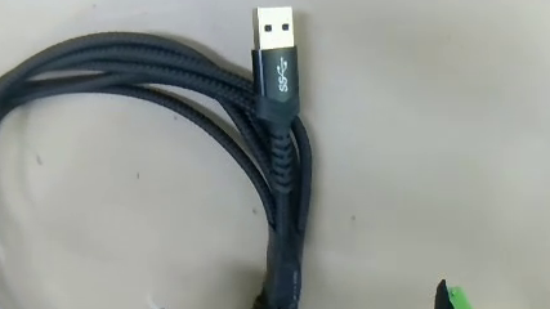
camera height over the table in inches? 6.2 inches
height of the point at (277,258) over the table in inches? 0.6 inches
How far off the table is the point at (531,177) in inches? 0.0 inches
